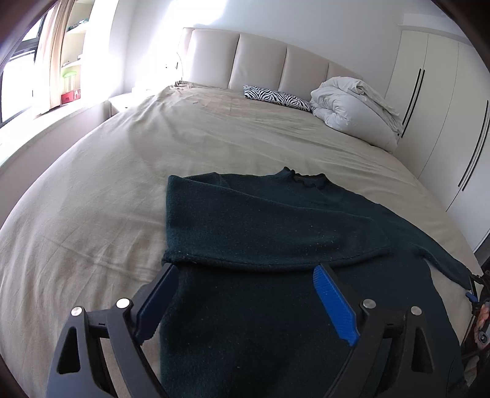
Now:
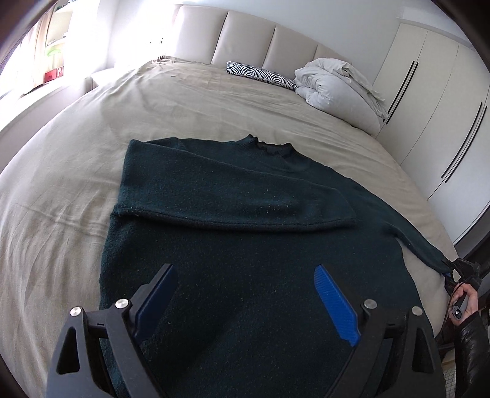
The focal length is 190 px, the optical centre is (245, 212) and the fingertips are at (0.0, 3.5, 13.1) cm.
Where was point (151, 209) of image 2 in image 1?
[209, 255]
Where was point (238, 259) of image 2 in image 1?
[296, 299]
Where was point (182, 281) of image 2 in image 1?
[248, 326]
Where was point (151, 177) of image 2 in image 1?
[199, 217]
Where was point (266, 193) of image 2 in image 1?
[311, 229]
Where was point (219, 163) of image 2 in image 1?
[264, 200]
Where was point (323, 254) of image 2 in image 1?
[366, 285]
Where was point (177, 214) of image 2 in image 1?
[234, 258]
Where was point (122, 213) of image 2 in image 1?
[177, 260]
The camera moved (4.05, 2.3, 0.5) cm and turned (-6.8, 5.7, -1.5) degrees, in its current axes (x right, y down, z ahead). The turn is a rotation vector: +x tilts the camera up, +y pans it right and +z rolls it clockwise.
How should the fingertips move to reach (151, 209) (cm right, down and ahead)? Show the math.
Same point in image 1: (209, 255)
Lens distortion: too large to triangulate
Depth by eye: about 18.4 cm
Right of the camera: about -9.9 cm
Down from the camera: about -0.4 cm
From the fingertips = (right, down, depth) - fingertips = (-9.9, -0.4, 18.4) - (0.0, 3.5, 13.1) = (-9.9, -3.9, 5.3) cm
Between the fingers? no
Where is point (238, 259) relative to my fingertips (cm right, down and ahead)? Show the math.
Same point in image 1: (296, 299)
Lens distortion: too large to triangulate
Depth by eye: about 19.1 cm
Right of the camera = (x - centre x) * depth / focal length = (238 - 245) * 19.1 / 190 = -0.7 cm
Down from the camera = (y - centre y) * depth / focal length = (259 - 212) * 19.1 / 190 = 4.7 cm
From the fingertips = (right, down, depth) - fingertips = (-0.7, 4.7, 19.1) - (0.0, 3.5, 13.1) = (-0.7, 1.2, 6.0) cm
Between the fingers? no
